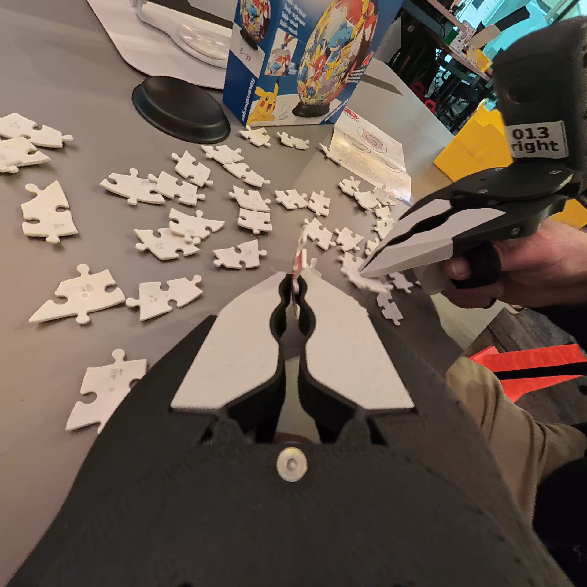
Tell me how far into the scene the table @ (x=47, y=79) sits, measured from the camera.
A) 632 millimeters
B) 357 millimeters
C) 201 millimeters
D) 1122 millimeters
C
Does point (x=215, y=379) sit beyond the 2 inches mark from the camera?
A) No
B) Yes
B
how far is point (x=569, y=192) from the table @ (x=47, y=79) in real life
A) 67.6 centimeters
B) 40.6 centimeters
B
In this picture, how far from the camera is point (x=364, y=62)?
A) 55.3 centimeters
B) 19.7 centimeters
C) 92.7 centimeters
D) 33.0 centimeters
D
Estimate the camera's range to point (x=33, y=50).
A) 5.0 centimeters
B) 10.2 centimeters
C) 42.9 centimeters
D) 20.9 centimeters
D
